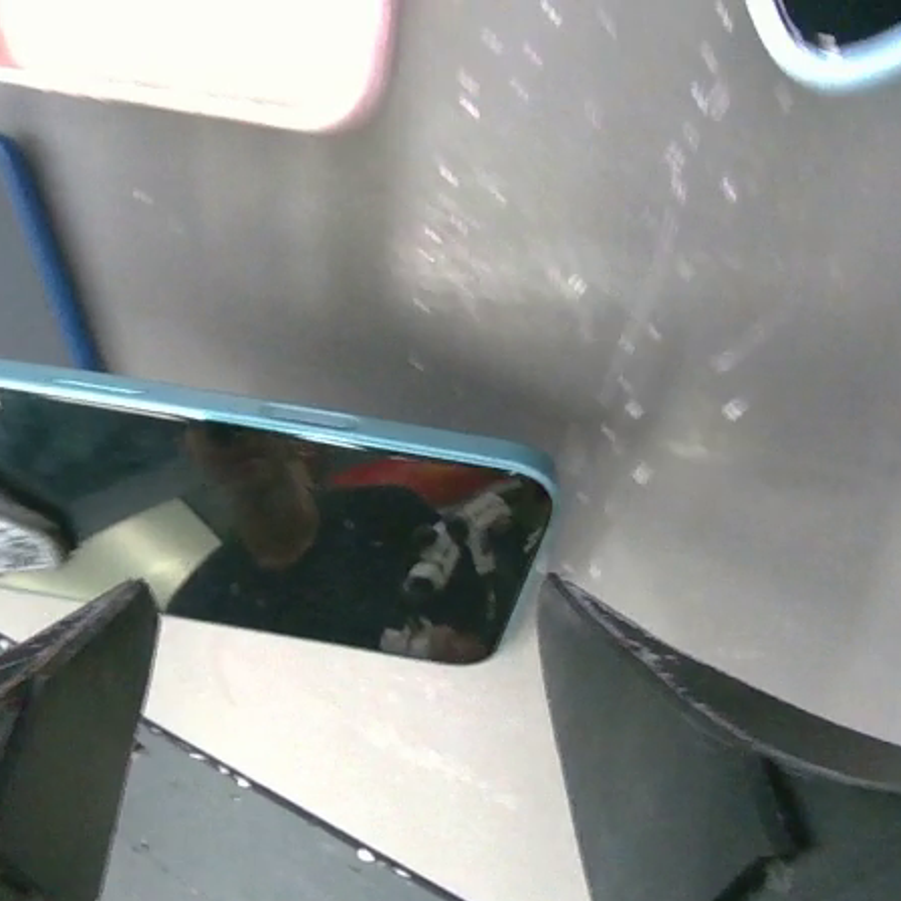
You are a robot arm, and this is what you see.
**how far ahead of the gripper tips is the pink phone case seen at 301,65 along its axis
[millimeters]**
110

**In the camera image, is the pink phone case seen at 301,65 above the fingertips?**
yes

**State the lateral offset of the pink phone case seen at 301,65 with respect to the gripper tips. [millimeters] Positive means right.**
-11

